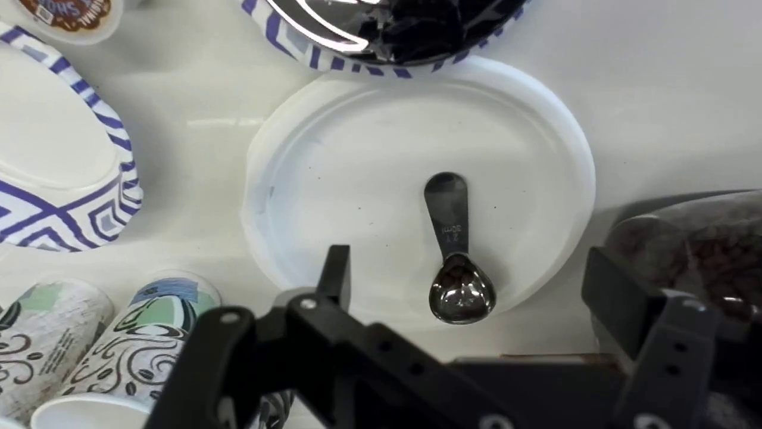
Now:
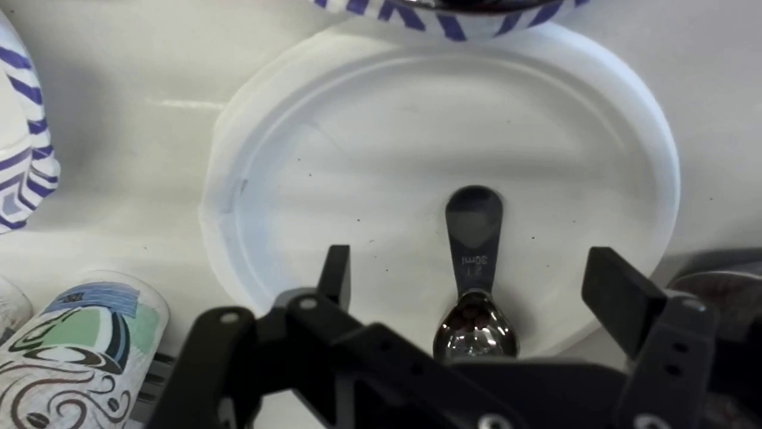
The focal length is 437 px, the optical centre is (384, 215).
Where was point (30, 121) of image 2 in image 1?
[123, 163]
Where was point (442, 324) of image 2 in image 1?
[434, 283]
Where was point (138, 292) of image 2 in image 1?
[196, 283]
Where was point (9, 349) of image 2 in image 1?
[114, 330]
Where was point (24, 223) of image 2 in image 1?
[117, 236]
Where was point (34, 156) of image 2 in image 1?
[125, 186]
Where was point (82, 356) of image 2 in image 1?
[166, 331]
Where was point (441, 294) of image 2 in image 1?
[430, 258]
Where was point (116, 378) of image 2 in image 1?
hidden
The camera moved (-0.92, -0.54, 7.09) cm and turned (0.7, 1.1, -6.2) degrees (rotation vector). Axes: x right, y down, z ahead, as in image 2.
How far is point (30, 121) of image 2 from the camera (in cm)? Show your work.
Same point in image 1: (123, 163)
Lens distortion: small
Without the rotation = (123, 163) rotated by (-0.7, -1.1, 6.2) degrees = (119, 139)
Disparity in x = 119 − 30 = 89 px
Pixels from centre = 119 − 384 = -265 px
Depth = (focal length × move right − pixels from centre × move ahead) / disparity = (437 × (-0.92) − (-265) × 7.09) / 89 = (-402.04 − (-1878.85)) / 89 = 1476.81 / 89 = 16.6 cm
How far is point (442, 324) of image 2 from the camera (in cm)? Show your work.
Same point in image 1: (434, 283)
Lens distortion: small
Without the rotation = (434, 283) rotated by (-0.7, -1.1, 6.2) degrees = (418, 293)
Disparity in y = 293 − 324 = -31 px
Pixels from centre = 293 − 215 = 78 px
Depth = (focal length × move down − pixels from centre × move ahead) / disparity = (437 × (-0.54) − 78 × 7.09) / (-31) = (-235.98 − 553.02) / (-31) = -789 / (-31) = 25.5 cm
